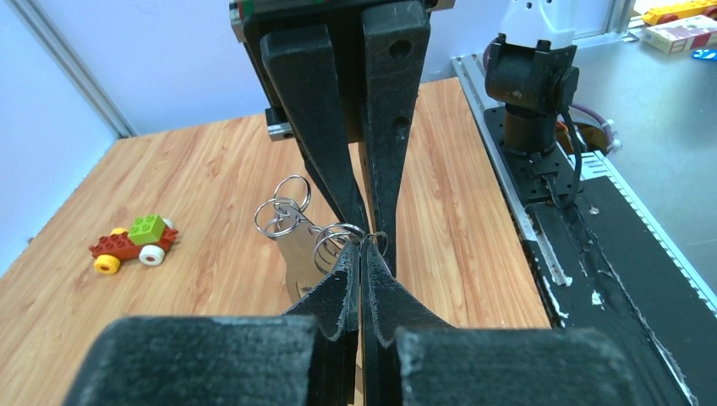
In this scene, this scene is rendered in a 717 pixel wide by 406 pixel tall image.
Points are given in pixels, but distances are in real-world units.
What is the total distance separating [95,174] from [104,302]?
0.347 m

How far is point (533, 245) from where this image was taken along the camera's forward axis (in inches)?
15.13

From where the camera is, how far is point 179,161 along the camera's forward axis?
65.1cm

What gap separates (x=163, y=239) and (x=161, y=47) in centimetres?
43.4

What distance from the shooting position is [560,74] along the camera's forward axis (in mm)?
377

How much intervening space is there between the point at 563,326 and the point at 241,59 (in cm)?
70.0

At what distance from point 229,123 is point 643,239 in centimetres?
67.8

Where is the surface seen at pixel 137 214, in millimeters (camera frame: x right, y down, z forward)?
(-354, 12, 563)

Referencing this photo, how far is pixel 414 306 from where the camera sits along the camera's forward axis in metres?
0.085

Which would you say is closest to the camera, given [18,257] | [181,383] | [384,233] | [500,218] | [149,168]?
[181,383]

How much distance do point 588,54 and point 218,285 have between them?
0.694 meters

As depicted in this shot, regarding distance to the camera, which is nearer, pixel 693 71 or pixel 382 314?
pixel 382 314

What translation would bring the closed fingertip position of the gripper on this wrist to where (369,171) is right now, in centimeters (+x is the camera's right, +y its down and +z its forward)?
(0.3, -3.3, 1.0)

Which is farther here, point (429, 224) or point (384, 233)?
point (429, 224)

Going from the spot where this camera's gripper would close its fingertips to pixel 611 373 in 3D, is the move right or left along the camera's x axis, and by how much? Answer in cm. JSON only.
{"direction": "right", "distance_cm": 2.3}

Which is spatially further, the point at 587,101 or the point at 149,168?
the point at 149,168

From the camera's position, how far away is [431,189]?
0.473 metres

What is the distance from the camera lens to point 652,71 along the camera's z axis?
1.822ft

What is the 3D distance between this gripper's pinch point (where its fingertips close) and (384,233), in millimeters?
22

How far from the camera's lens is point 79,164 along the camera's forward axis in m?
0.702

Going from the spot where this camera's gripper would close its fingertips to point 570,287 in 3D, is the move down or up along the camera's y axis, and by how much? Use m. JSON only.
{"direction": "down", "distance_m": 0.059}

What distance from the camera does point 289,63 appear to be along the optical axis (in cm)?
11.5

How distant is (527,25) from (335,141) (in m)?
0.321

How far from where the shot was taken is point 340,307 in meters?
0.083

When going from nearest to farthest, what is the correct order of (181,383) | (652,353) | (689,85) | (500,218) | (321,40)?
(181,383) → (321,40) → (652,353) → (500,218) → (689,85)

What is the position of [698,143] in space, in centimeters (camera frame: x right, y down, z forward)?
(40.1, -7.6, 43.5)

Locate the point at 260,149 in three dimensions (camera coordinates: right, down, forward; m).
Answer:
(-0.178, -0.098, 0.624)
